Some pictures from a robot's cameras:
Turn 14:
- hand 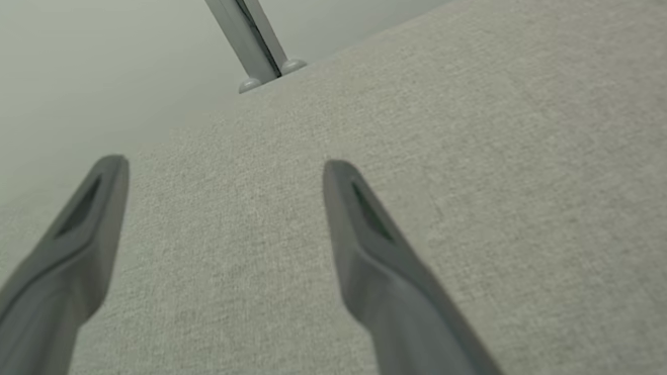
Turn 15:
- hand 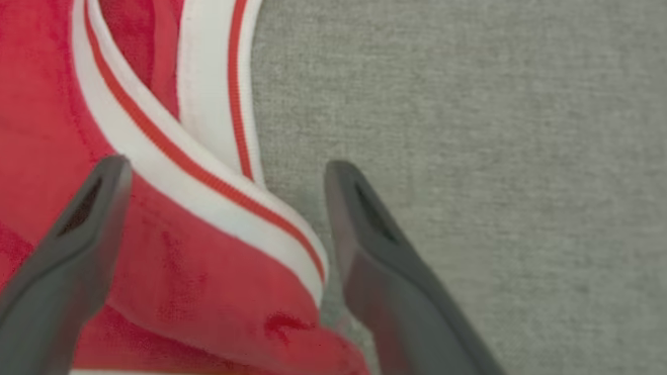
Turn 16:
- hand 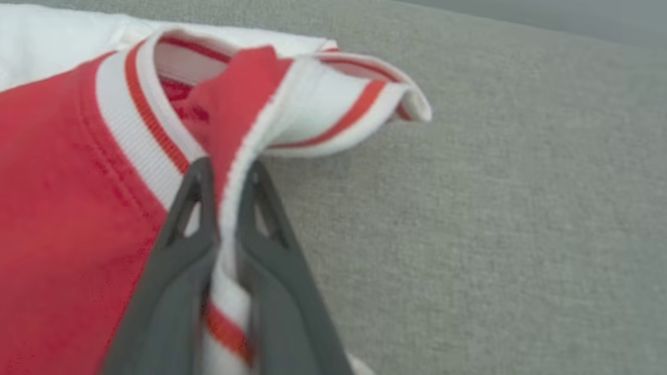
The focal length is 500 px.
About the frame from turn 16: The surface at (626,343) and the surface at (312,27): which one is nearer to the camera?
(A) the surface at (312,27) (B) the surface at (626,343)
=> B
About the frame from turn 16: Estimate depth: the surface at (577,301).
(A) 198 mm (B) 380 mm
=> A
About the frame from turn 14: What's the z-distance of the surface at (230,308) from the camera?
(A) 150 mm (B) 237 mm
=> B
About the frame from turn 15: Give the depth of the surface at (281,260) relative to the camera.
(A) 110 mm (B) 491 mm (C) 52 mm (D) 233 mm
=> A
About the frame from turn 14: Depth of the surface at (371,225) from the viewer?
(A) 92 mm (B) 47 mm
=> A
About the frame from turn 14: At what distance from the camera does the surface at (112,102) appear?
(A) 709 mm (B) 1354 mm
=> A
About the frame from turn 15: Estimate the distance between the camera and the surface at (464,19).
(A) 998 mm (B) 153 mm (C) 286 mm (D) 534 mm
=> B
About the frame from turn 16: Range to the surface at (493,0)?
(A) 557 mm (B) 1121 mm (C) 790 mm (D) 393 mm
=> A
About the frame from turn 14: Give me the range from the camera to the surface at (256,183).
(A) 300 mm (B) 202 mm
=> A
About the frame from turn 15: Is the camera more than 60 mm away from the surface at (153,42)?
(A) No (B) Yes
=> B
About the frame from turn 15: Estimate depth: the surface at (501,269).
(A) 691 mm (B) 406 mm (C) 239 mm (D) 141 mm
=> D
